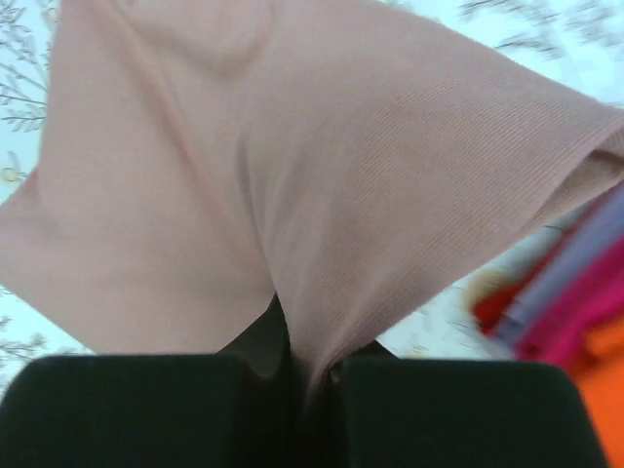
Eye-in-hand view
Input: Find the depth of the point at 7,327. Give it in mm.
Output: 246 millimetres
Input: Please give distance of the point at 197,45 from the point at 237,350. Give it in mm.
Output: 175 millimetres
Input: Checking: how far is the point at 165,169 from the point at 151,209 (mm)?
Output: 25 millimetres
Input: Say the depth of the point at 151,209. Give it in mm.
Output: 220 millimetres
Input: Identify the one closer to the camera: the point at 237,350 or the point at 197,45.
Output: the point at 237,350
